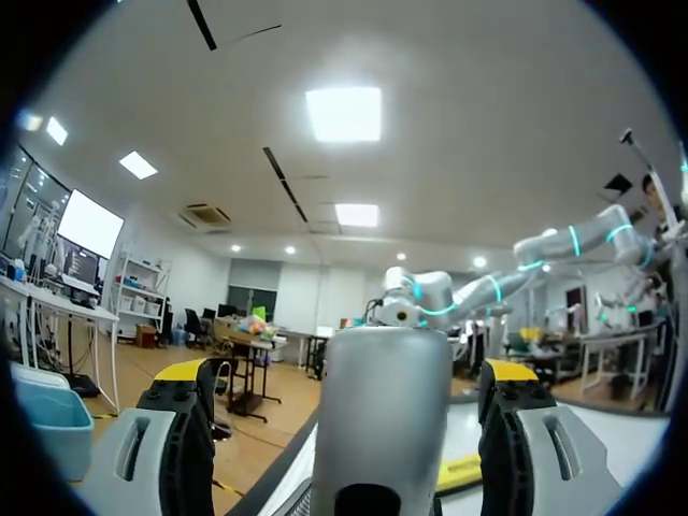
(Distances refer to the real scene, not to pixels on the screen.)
**So how far is the spot at pixel (289,397) from the spot at pixel (438,103)? Tell me briefly.**
Close to 3.52 m.

**How far away does the spot at pixel (333,277) sit from the point where this was shot? Tell me briefly.**
5.21 m, roughly.

**Roughly how much farther back than the spot at pixel (438,103) is the spot at pixel (310,163)? Tell me briefly.**
Roughly 0.91 m farther from the camera.

**Estimate depth: the spot at pixel (274,368). Tell me briefly.**
Around 4.00 m.

**Find the depth of the spot at pixel (289,397). Tell me briefly.**
Estimated at 2.50 m.

**What is the distance between the spot at pixel (310,163) and the spot at pixel (274,368), measured point to point? Answer in a sentence.**
It's about 3.71 m.

**Is the spot at pixel (383,174) more than 3.6 m from where the picture was taken?**
No.

**How far away from the viewer does the spot at pixel (297,176) sit? Tell me briefly.**
Approximately 2.54 m.

